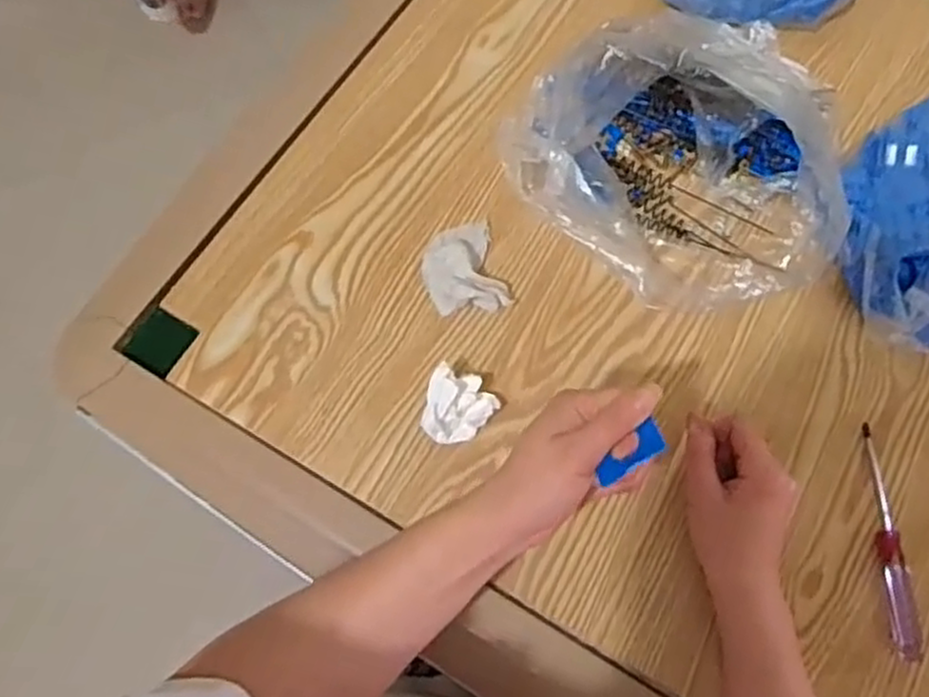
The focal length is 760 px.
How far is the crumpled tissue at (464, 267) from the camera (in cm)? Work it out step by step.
Opposite edges: (465, 224), (493, 312)
Physical span parallel to the image plane ≈ 7.0 cm
Span in the image = √((493 − 465)² + (312 − 224)²) = 92 px
Distance = focal length × physical span ÷ span in the image = 760 × 7.0 ÷ 92 = 57.8 cm
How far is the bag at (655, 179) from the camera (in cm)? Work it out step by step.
Opposite edges: (503, 155), (839, 155)
Physical span parallel to the image plane ≈ 25.5 cm
Span in the image = 839 − 503 = 336 px
Distance = focal length × physical span ÷ span in the image = 760 × 25.5 ÷ 336 = 57.7 cm
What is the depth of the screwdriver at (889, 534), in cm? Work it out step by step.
Opposite edges: (868, 424), (909, 662)
Physical span parallel to the image plane ≈ 16.4 cm
Span in the image = √((909 − 868)² + (662 − 424)²) = 242 px
Distance = focal length × physical span ÷ span in the image = 760 × 16.4 ÷ 242 = 51.5 cm
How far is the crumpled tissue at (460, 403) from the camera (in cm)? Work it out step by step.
Opposite edges: (480, 375), (425, 435)
Physical span parallel to the image plane ≈ 5.6 cm
Span in the image = √((480 − 425)² + (435 − 375)²) = 81 px
Distance = focal length × physical span ÷ span in the image = 760 × 5.6 ÷ 81 = 52.5 cm
